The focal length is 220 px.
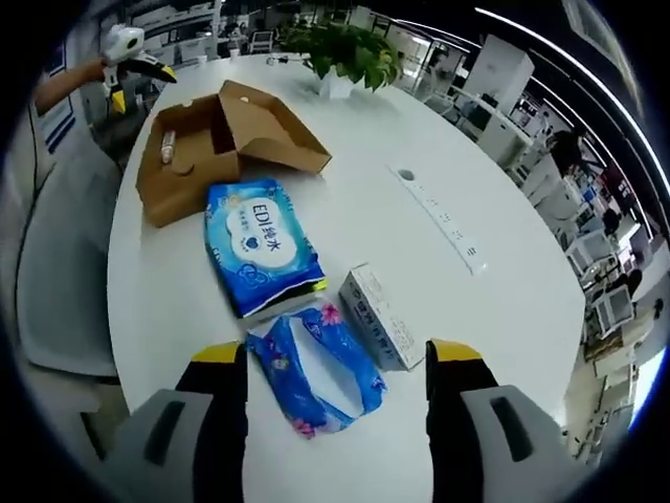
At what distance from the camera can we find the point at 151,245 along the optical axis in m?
0.245

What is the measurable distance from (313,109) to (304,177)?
329 mm

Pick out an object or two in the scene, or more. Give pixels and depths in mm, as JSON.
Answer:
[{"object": "tissue pack", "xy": [314, 370], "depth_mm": 164}]

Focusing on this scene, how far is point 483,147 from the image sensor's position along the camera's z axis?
223.7 cm

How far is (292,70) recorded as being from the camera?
0.820 m

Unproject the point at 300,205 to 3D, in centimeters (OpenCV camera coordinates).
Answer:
(-5.5, -6.5, 33.8)

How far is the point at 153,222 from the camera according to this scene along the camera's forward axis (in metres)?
0.264

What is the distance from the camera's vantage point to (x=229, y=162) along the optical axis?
10.09 inches

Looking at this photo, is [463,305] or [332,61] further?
[332,61]

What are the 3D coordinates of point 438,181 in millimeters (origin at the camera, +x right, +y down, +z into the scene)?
(239, -154, 463)

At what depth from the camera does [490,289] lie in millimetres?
325

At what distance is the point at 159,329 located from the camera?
193 mm

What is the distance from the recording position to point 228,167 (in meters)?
0.261

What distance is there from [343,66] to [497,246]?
2.058 feet

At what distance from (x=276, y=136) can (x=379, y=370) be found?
429 mm

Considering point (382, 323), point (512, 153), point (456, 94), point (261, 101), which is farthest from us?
point (456, 94)

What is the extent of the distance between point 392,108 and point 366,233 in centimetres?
63.5

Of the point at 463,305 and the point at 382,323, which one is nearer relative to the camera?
the point at 382,323
